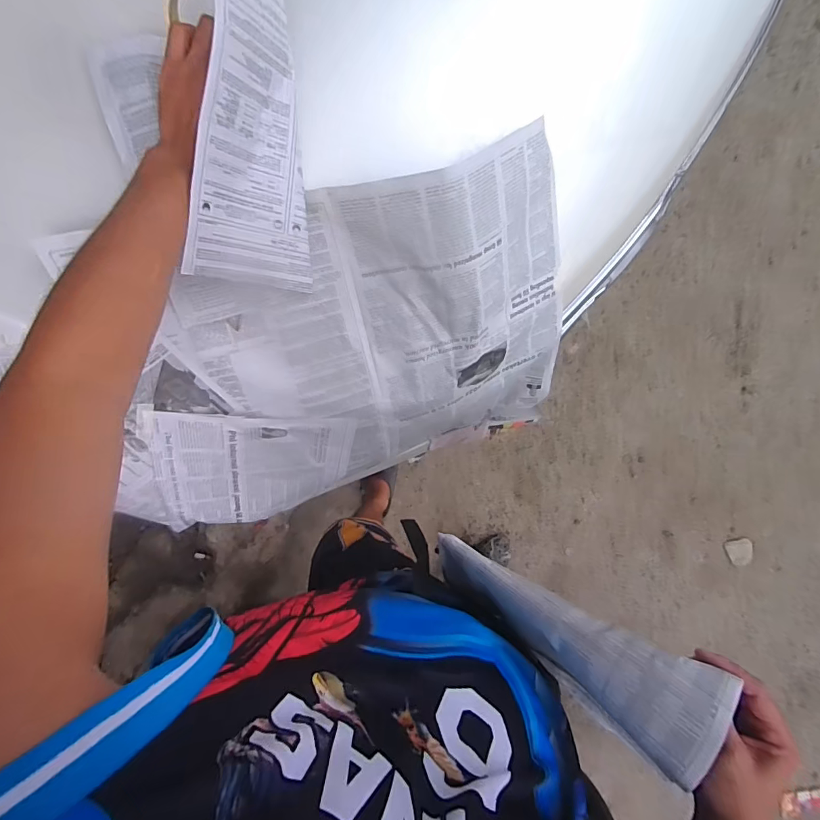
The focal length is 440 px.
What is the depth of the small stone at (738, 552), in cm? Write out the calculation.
Opposite edges: (723, 548), (753, 548)
Actual size: about 9.9 cm
Apparent size = 753 - 723 = 30 px
Depth = focal length * actual size / apparent size = 440 * 9.9 / 30 = 145.2 cm
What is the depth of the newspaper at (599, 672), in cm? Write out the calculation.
Opposite edges: (440, 563), (736, 713)
Actual size: about 33.7 cm
Apparent size = sqrt((736 - 440)^2 + (713 - 563)^2) = 332 px
Depth = focal length * actual size / apparent size = 440 * 33.7 / 332 = 44.7 cm
